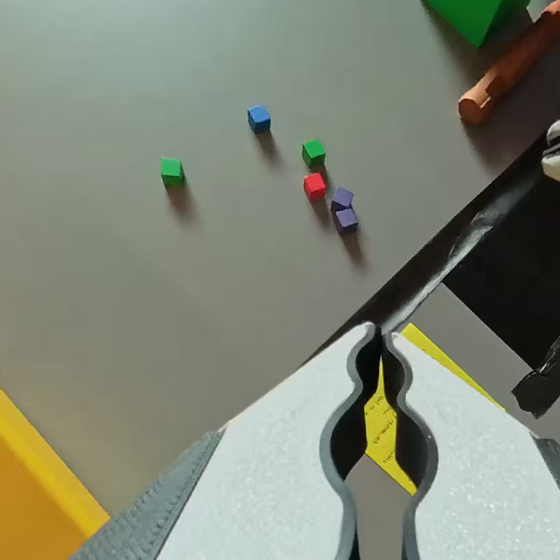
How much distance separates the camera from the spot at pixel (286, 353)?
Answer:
30.2 cm.
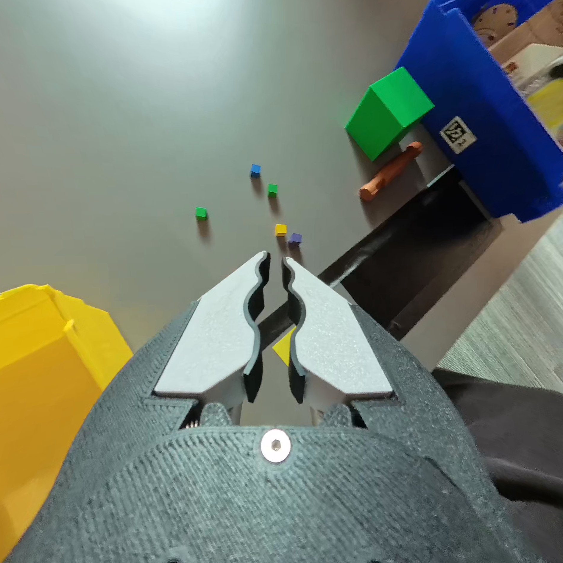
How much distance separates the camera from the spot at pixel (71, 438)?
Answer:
20.1 cm.
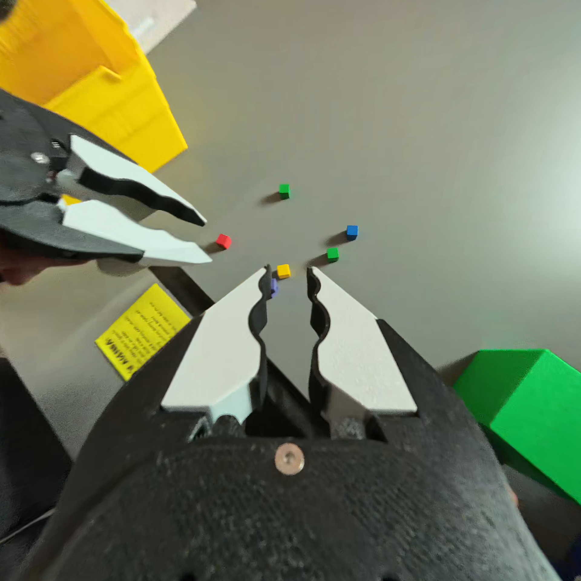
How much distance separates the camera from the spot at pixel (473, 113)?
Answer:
26.5 cm.
